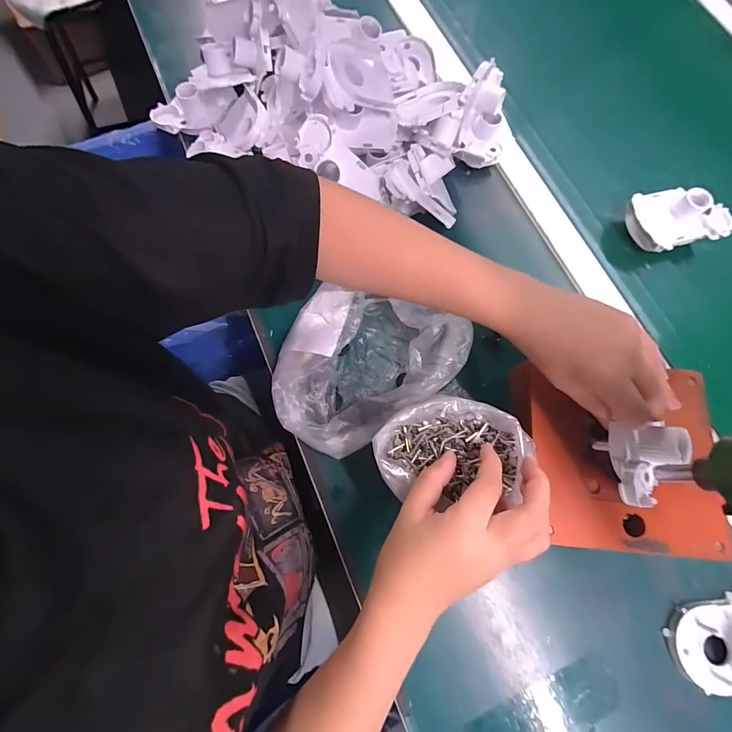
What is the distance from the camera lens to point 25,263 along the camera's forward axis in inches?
6.50

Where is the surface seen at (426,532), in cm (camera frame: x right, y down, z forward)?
(3.9, 10.7, 24.6)

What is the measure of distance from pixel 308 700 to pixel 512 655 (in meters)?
0.180

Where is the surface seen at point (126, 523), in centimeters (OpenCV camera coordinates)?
(-12.7, 8.4, 20.3)

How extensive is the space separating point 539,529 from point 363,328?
0.818ft

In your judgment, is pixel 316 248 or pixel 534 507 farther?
pixel 316 248

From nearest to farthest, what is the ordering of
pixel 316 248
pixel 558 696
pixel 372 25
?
pixel 316 248
pixel 558 696
pixel 372 25

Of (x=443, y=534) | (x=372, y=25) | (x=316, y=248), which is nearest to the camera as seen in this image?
(x=443, y=534)

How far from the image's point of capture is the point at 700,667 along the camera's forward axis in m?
0.321

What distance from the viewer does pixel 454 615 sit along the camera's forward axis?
13.29 inches

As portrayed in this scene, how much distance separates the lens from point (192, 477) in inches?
8.87

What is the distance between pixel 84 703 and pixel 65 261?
0.635ft

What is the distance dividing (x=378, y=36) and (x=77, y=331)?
447 millimetres

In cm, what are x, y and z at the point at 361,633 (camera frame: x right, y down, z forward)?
(-0.3, 17.4, 25.0)

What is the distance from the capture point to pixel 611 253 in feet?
1.536

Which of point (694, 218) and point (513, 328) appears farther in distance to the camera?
point (694, 218)

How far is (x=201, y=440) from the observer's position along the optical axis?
9.27 inches

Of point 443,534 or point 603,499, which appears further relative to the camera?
point 603,499

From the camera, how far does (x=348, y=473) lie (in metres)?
0.364

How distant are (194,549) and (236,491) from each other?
0.041 meters

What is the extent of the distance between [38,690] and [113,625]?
0.031 metres

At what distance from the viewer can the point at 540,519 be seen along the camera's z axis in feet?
0.785

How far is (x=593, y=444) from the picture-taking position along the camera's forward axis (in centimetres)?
31.1
